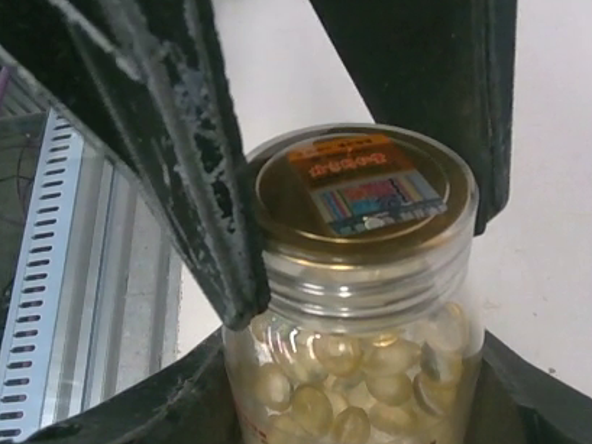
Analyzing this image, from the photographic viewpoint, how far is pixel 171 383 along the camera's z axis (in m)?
0.098

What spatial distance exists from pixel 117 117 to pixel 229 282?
30 mm

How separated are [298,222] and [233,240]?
0.036 ft

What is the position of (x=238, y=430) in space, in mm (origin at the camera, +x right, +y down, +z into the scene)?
(-12, 44, 119)

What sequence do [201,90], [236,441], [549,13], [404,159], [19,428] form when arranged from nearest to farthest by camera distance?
[201,90], [404,159], [236,441], [19,428], [549,13]

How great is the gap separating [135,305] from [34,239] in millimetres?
107

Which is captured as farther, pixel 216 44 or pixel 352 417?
pixel 352 417

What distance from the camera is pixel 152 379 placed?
0.101m

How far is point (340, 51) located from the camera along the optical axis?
0.400 feet

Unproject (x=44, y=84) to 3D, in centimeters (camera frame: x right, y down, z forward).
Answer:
(-3.8, -2.1, 9.2)

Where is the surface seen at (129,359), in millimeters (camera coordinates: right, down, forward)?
(-108, 91, 378)

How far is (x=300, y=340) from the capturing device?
0.298 feet

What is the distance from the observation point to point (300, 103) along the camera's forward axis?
442 mm

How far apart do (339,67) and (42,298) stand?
0.914 ft

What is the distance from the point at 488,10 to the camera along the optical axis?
0.086m

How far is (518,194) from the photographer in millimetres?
366

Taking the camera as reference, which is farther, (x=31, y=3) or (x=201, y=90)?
(x=31, y=3)

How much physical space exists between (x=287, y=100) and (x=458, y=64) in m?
0.362

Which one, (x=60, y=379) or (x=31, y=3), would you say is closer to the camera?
(x=31, y=3)

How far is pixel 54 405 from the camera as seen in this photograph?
0.374 metres

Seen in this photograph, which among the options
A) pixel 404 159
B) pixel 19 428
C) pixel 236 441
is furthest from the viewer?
pixel 19 428

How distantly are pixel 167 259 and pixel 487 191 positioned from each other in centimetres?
33.8

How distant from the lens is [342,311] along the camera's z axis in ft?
0.275
